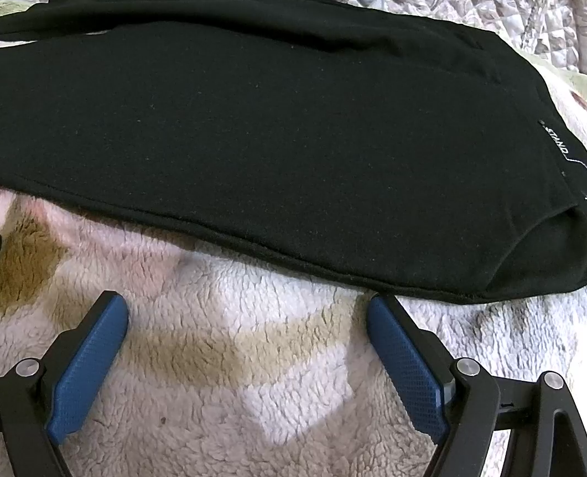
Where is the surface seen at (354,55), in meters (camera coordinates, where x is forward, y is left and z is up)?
(0.224, -0.049, 0.134)

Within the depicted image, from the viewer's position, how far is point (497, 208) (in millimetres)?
142

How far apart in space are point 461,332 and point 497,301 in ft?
0.074

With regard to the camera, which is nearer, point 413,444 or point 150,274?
point 413,444

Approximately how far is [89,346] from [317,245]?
0.081 m

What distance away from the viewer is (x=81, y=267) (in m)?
0.110

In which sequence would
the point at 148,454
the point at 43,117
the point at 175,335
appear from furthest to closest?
the point at 43,117
the point at 175,335
the point at 148,454

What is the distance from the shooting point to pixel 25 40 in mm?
224

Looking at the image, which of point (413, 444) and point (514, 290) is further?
point (514, 290)

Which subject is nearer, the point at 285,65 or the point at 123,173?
the point at 123,173

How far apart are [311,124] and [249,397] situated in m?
0.130

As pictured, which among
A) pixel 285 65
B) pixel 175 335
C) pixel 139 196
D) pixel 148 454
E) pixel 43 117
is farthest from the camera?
pixel 285 65

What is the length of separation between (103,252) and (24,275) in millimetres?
35

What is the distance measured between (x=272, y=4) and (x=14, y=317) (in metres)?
0.294

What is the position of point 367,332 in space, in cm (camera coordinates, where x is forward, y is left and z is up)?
(11.0, -2.5, -3.2)

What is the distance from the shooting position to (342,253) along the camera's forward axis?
0.392 ft

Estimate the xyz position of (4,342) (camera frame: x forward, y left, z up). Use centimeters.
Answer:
(8.4, 9.9, -4.1)

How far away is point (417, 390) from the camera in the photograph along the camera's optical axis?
0.078 metres

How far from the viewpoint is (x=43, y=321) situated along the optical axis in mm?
93

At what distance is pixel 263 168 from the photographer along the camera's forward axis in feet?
0.469

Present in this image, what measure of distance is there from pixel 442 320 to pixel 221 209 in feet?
0.307

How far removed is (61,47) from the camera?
0.634 feet

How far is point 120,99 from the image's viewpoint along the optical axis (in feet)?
0.519
